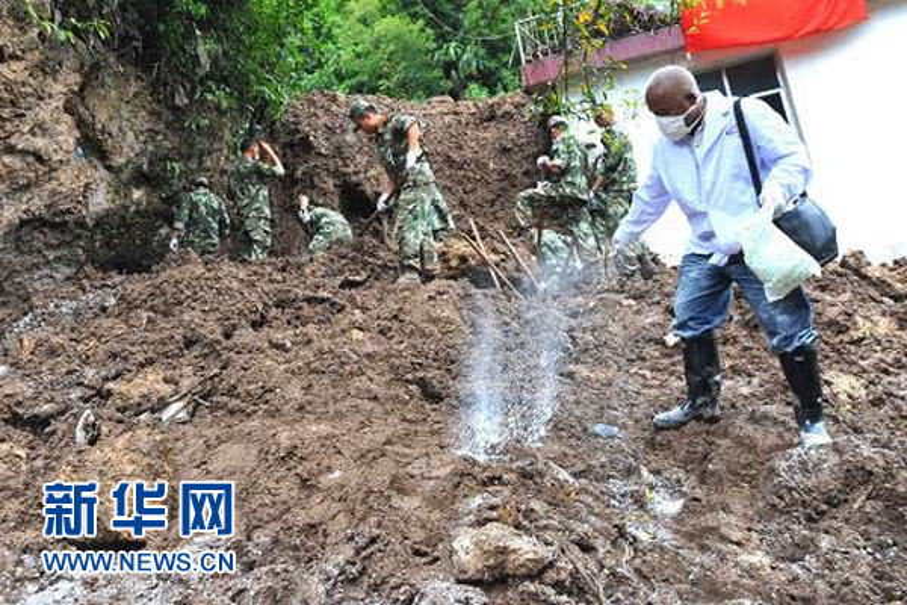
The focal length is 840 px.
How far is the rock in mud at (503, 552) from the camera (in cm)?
270.9
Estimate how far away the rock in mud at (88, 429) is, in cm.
430.9
